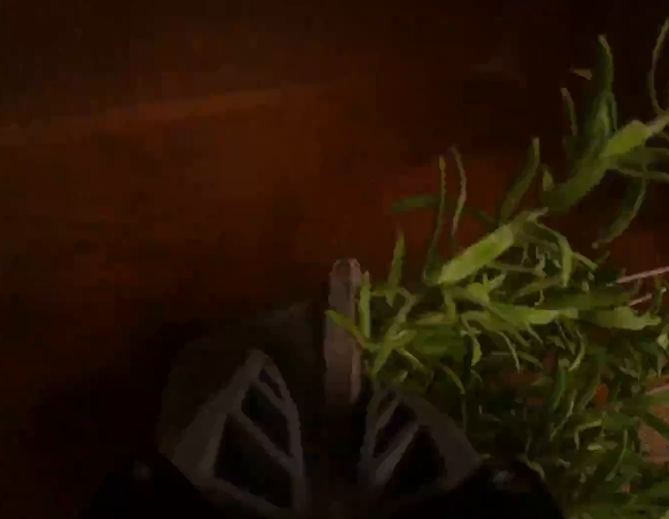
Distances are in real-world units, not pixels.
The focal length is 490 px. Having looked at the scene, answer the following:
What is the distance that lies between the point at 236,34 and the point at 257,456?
277mm

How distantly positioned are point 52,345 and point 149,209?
0.086m

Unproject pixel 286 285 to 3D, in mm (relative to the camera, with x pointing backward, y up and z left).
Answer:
(-237, -13, 23)

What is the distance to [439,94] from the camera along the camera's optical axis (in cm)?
41.3

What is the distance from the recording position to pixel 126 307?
0.206 meters

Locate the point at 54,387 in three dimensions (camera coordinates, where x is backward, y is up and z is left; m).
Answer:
(-0.175, -0.050, 0.107)

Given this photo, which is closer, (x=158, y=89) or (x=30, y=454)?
(x=30, y=454)

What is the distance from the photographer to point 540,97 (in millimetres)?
472

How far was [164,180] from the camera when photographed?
0.851 feet

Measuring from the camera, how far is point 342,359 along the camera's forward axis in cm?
11.4

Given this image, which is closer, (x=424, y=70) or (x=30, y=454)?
(x=30, y=454)

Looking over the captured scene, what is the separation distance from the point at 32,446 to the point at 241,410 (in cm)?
11.5

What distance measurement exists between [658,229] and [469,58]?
229 mm

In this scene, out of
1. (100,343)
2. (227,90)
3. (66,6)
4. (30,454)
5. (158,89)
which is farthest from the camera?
(227,90)

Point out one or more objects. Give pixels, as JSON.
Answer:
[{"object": "pot", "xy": [344, 318]}]

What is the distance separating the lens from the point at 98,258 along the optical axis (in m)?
0.217

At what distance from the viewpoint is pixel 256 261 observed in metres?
0.242

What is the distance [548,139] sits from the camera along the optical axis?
16.45 inches
